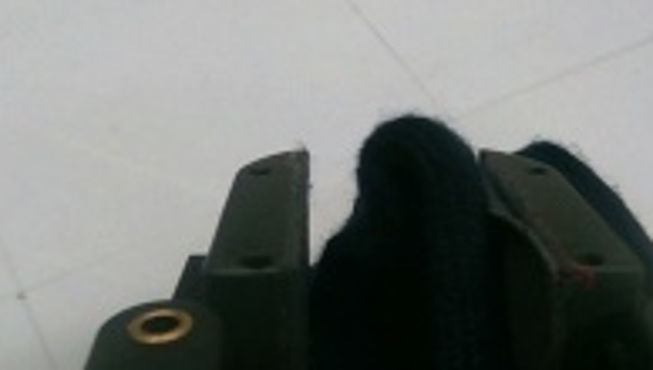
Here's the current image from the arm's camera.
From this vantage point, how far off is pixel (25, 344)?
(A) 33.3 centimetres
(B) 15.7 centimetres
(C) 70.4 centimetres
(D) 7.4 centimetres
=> (B) 15.7 centimetres
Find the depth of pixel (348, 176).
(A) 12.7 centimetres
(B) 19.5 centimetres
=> (B) 19.5 centimetres
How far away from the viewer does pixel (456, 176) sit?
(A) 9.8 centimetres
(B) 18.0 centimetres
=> (A) 9.8 centimetres
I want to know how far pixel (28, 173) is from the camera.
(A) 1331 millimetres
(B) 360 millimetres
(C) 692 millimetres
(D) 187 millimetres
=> (D) 187 millimetres
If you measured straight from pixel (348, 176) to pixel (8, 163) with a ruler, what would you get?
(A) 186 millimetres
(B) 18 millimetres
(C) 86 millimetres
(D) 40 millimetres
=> (C) 86 millimetres
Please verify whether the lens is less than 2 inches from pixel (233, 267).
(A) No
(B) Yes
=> (A) No
